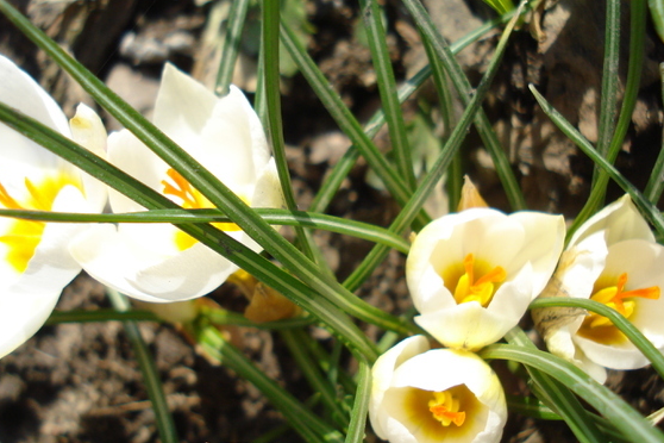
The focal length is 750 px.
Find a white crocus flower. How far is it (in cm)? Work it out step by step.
Pixel: (167, 243)
Edges: (129, 293), (236, 88)
Size in pixels = √((236 − 129)² + (293 − 88)²) = 231 px
Actual size ≈ 4.5 cm
Distance = focal length × actual size / size in pixels = 750 × 4.5 / 231 = 14.6 cm
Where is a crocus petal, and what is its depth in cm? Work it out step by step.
Pixel: (149, 267)
Edges: (70, 250), (226, 279)
Size in pixels = √((226 − 70)² + (279 − 250)²) = 159 px
Actual size ≈ 2.8 cm
Distance = focal length × actual size / size in pixels = 750 × 2.8 / 159 = 13.2 cm
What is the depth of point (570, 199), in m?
0.17
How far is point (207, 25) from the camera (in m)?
0.21
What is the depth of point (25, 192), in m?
0.16
